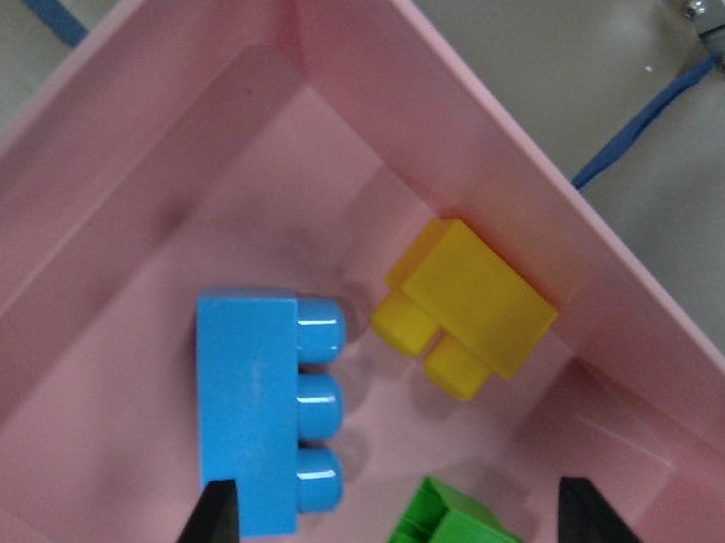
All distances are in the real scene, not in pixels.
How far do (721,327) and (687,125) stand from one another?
0.360 feet

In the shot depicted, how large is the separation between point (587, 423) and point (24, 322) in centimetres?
27.0

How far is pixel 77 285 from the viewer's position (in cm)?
23.8

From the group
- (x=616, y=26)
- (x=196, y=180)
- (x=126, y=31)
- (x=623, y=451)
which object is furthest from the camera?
(x=623, y=451)

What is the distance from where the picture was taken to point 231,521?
0.453 feet

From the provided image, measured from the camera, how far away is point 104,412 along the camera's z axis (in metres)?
0.25

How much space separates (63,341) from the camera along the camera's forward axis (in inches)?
9.44

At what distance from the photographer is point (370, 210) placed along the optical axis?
26.1 cm

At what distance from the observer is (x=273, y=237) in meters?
0.25

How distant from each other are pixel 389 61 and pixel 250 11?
6.4 cm

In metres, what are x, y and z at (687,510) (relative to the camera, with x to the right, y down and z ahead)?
(0.168, 0.123, 0.295)

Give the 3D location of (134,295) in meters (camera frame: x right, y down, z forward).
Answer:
(-0.097, 0.010, 0.244)

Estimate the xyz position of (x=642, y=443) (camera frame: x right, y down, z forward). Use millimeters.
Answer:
(149, 92, 306)

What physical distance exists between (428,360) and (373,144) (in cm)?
9.8

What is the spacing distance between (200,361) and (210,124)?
9.9cm

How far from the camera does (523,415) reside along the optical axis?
28.9cm

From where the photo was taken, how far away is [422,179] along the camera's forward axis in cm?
24.0

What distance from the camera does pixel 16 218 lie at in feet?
0.56

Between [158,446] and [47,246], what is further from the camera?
[158,446]

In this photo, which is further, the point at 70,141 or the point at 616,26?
the point at 616,26

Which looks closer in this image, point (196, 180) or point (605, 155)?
point (196, 180)

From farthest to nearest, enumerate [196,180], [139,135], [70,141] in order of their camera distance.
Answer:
[196,180] → [139,135] → [70,141]

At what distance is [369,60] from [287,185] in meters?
0.09
